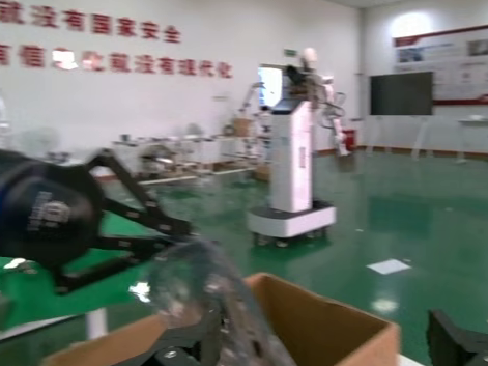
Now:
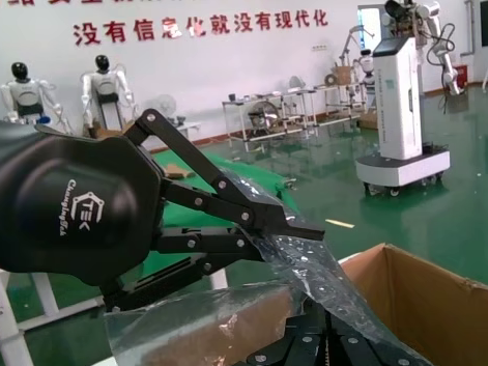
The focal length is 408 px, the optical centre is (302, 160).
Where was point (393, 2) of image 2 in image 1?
[291, 67]
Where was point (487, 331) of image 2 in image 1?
[336, 337]
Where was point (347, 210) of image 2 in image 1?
[235, 259]
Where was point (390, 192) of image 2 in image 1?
[277, 243]
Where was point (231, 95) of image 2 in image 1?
[124, 136]
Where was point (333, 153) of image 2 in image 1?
[225, 203]
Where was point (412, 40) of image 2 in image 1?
[307, 104]
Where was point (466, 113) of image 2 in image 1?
[354, 173]
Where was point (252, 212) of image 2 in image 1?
[171, 225]
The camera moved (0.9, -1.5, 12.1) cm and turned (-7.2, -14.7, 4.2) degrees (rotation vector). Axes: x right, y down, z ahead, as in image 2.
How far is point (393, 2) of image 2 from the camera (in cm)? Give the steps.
In image 1: (291, 67)
Lens distortion: small
Corrected for the turn = (291, 67) rotated by (7.2, 14.7, -4.2) degrees = (390, 5)
Parallax in x = 390 − 393 = -3 px, too small to triangulate
Depth ≈ 320.6 cm
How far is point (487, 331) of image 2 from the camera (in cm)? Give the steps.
In image 1: (336, 337)
Lens distortion: small
Corrected for the turn = (336, 337) rotated by (7.2, 14.7, -4.2) degrees = (454, 280)
Parallax in y = 280 − 331 = -51 px
Pixels from centre = 280 − 160 = 120 px
Depth = (focal length × move down − pixels from centre × move ahead) ÷ parallax = (408 × (-1.5) − 120 × 12.1) ÷ (-51) = (-612 − 1452) ÷ (-51) = -2064 ÷ (-51) = 40.5 cm
